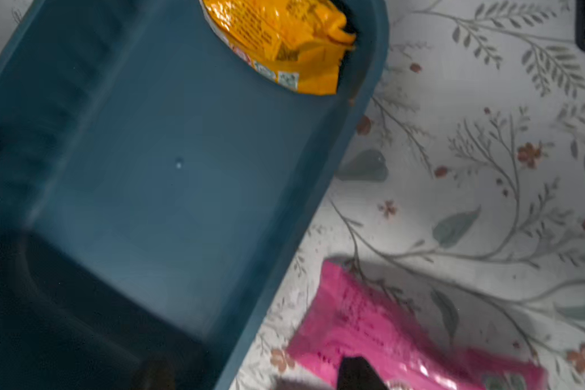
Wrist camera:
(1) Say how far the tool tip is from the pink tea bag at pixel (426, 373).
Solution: 11.2 cm
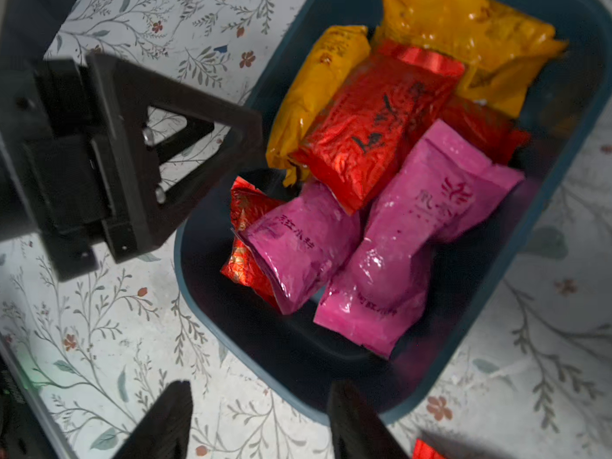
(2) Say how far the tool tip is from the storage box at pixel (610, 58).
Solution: 20.3 cm
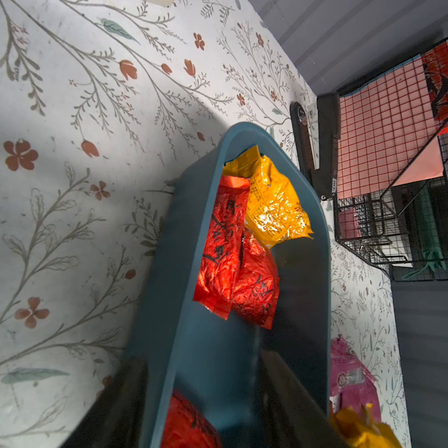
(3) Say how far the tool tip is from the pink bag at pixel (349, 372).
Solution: 25.3 cm
